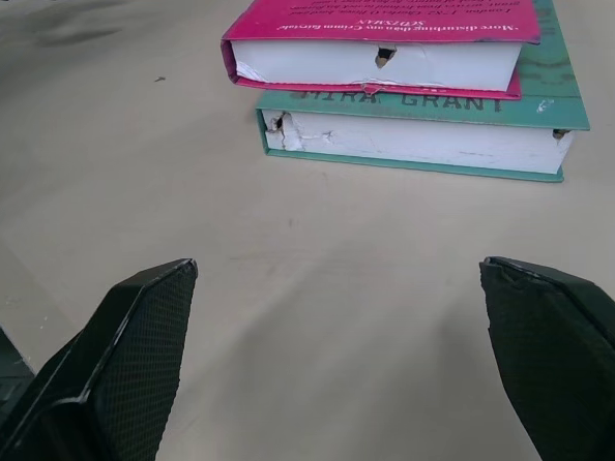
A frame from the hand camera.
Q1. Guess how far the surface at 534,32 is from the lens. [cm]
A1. 18.6 centimetres

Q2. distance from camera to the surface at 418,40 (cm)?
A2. 19.2 centimetres

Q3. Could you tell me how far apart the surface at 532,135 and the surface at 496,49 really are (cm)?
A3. 4.4 centimetres

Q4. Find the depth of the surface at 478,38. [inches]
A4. 7.3 inches

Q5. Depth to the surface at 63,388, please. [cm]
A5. 5.6 centimetres

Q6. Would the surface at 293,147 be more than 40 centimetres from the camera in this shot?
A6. No

